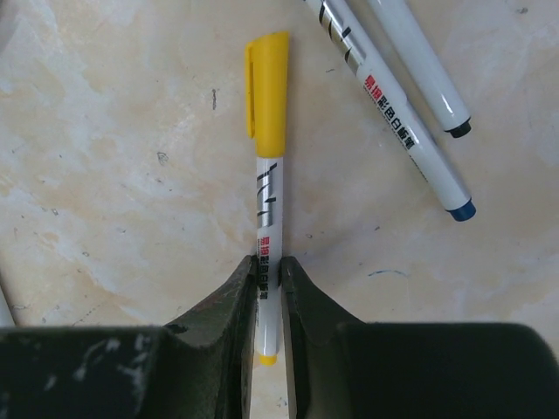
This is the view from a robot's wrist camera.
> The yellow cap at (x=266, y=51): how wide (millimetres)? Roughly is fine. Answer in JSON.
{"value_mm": 14}
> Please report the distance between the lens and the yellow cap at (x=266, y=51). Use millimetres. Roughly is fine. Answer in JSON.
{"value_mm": 110}
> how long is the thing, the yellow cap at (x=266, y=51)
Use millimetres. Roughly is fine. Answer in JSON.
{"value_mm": 40}
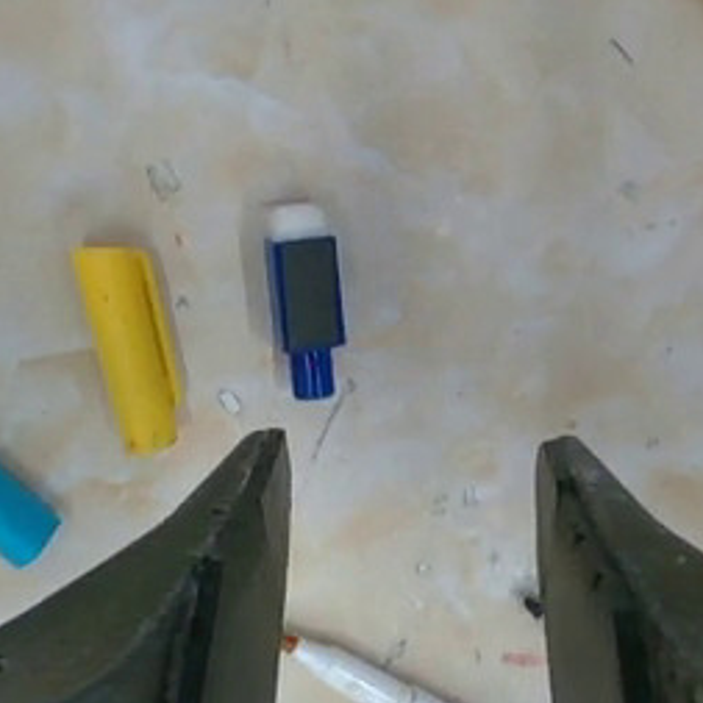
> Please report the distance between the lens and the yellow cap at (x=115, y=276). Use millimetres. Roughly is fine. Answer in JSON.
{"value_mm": 206}
